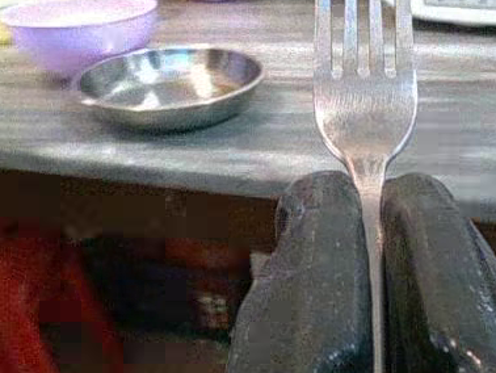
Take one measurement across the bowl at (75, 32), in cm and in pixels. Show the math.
Actual span: about 12.4 cm
Edges: (19, 48), (155, 12)
Span in pixels = sqrt((155 - 19)^2 + (48 - 12)^2) = 141 px
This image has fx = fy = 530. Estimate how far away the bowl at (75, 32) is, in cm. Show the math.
Depth = focal length * actual span / span in pixels = 530 * 12.4 / 141 = 46.6 cm
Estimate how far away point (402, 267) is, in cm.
7.2
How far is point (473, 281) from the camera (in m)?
0.065
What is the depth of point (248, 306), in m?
0.067
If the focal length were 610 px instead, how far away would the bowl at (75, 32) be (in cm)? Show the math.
Depth = focal length * actual span / span in pixels = 610 * 12.4 / 141 = 53.6 cm
